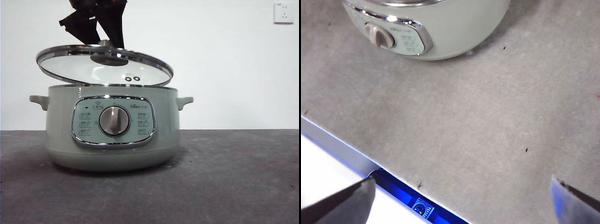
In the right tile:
<question>From the wrist cam's point of view, where is the pot seen at x=452, y=27 relative to the gripper's aim, horizontally and vertically?</question>
<answer>Correction is 1.9 cm left and 8.1 cm up.</answer>
<question>would 18 cm of forward travel leave the gripper short of the pot seen at x=452, y=27</question>
<answer>yes</answer>
